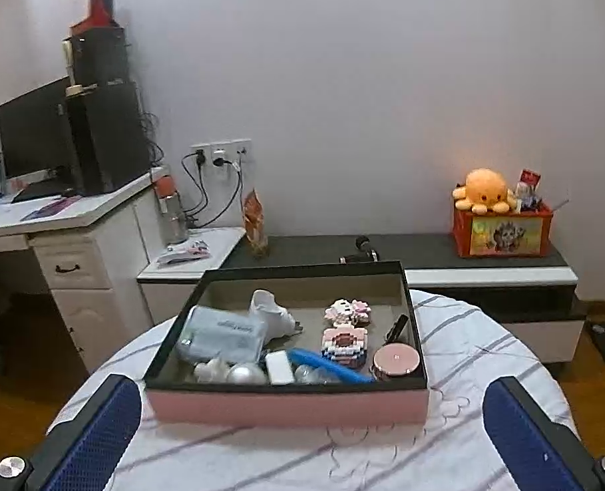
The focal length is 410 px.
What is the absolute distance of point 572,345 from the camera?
116.0 cm

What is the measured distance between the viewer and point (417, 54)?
1260 mm

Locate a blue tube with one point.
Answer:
(327, 364)

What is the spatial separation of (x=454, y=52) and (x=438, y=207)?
1.888 ft

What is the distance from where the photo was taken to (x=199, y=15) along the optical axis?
131.9cm

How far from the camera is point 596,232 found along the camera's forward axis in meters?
1.362

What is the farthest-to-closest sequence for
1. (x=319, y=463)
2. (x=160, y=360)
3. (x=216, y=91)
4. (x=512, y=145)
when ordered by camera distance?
(x=216, y=91)
(x=512, y=145)
(x=160, y=360)
(x=319, y=463)

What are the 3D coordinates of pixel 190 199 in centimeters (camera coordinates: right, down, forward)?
(-45.4, -18.7, 162.5)

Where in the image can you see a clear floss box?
(221, 334)

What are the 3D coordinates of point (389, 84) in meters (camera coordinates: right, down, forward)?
(0.296, -0.559, 1.322)

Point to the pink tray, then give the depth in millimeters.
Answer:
(291, 412), 366 millimeters

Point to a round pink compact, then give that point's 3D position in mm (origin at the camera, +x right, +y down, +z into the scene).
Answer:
(395, 360), at (88, 108, 369)

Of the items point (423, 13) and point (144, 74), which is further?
point (144, 74)

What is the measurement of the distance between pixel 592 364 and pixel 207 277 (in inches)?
57.15

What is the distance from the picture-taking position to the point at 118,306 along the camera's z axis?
1.259 metres

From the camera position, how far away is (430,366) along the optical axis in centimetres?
43.1

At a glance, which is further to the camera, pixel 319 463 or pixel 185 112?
pixel 185 112

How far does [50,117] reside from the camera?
140.2 cm

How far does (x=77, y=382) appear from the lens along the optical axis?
4.913 feet

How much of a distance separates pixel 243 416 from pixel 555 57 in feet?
4.890

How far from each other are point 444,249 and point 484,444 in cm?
110.8
